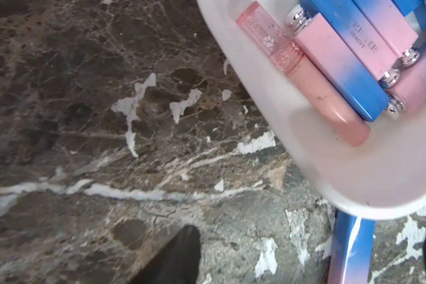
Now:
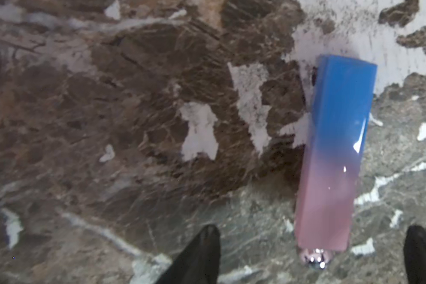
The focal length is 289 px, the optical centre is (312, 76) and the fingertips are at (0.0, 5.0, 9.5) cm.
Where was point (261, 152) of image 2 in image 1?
[303, 265]
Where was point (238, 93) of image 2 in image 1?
[291, 228]
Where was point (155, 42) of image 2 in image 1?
[243, 202]
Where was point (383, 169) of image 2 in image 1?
[376, 266]
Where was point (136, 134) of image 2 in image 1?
[226, 264]
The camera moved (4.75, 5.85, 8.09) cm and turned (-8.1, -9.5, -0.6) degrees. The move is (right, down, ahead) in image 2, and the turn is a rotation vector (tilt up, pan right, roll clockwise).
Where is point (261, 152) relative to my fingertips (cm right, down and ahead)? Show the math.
In image 1: (303, 265)
Lens distortion: small
Without the rotation = (303, 265) rotated by (8.1, 9.5, 0.6) degrees = (348, 213)
Shift in x = 348 - 261 = 87 px
Pixels from centre = 348 - 312 = 36 px
Depth = (focal length * move right - pixels from centre * move ahead) / shift = (289 * 4.75 - 36 * 8.09) / 87 = (1372.75 - 291.24) / 87 = 1081.51 / 87 = 12.4 cm
Right of the camera ~ -2.2 cm
Down from the camera ~ 3.1 cm
Offset = (right, down, depth) - fingertips = (-2.2, 3.1, 12.4) - (0.0, 5.0, 9.5) = (-2.2, -1.9, 2.9) cm
Between the fingers? no
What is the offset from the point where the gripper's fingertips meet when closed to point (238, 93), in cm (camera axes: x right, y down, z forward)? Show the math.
In image 1: (291, 228)
Lens distortion: small
Without the rotation = (291, 228) rotated by (8.1, 9.5, 0.6) degrees = (338, 179)
Shift in x = 338 - 238 = 100 px
Pixels from centre = 338 - 312 = 26 px
Depth = (focal length * move right - pixels from centre * move ahead) / shift = (289 * 4.75 - 26 * 8.09) / 100 = (1372.75 - 210.34) / 100 = 1162.41 / 100 = 11.6 cm
Right of the camera = (x - centre x) * depth / focal length = (238 - 312) * 11.6 / 289 = -3.0 cm
Down from the camera = (y - centre y) * depth / focal length = (93 - 76) * 11.6 / 289 = 0.7 cm
Offset = (right, down, depth) - fingertips = (-3.0, 0.7, 11.6) - (0.0, 5.0, 9.5) = (-3.0, -4.3, 2.1) cm
Between the fingers? no
